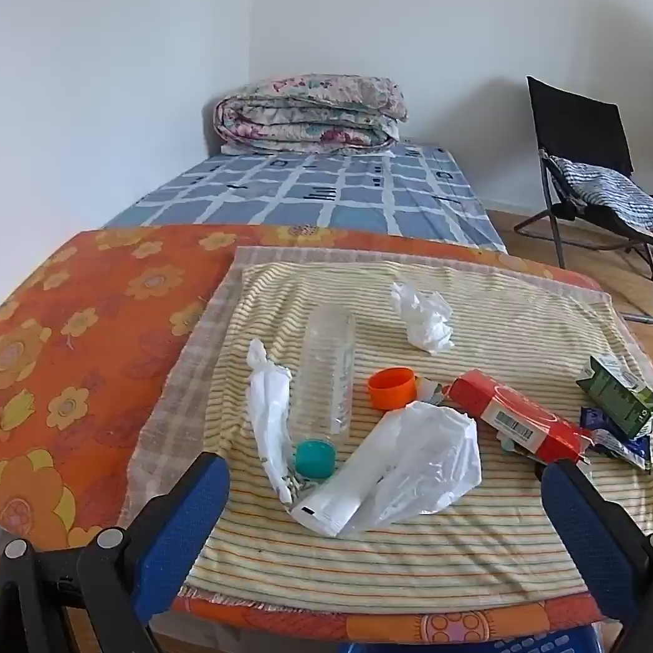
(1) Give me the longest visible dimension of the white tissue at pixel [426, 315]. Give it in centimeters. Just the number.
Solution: 8.3
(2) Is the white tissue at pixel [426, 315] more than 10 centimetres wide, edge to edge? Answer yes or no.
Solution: no
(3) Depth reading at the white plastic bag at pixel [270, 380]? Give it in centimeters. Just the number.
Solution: 30.8
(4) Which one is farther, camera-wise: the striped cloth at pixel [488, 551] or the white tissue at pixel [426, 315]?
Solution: white tissue
